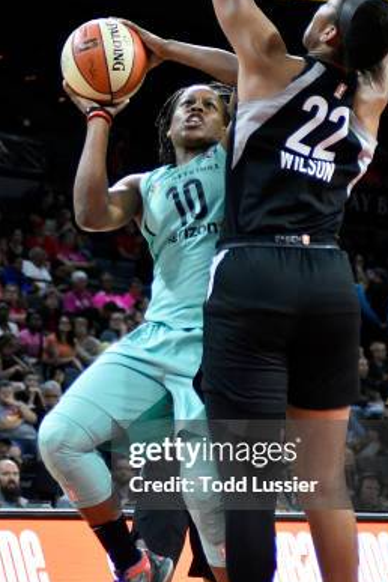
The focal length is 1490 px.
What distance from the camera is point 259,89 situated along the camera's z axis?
4193mm

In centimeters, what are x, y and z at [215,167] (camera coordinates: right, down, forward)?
(8, -44, 533)

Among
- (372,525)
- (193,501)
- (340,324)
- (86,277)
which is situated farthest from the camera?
(86,277)

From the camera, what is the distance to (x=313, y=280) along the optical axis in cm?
415

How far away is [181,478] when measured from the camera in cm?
523

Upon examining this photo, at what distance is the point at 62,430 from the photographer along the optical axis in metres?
4.98

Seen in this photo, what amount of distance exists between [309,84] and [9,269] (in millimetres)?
13243

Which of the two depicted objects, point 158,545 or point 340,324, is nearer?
point 340,324

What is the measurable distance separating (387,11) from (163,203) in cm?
132

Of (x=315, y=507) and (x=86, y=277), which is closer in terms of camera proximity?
(x=315, y=507)

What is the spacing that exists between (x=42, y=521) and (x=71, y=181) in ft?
41.9

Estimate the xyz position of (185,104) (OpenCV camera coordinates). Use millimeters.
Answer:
(-30, -683, 5478)

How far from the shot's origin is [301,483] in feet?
14.0

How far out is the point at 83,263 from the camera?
18.5m

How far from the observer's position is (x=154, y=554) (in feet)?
17.0

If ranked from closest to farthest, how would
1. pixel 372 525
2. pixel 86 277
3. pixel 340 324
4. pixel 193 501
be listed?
pixel 340 324
pixel 193 501
pixel 372 525
pixel 86 277

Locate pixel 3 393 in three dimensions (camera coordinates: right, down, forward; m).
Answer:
(-1.73, 0.93, 13.52)

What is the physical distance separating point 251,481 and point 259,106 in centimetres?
106

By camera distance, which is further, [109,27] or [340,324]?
[109,27]

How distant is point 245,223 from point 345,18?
2.15ft

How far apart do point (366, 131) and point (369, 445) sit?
8863 mm

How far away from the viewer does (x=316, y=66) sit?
4274 mm

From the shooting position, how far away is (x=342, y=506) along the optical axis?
14.0 ft
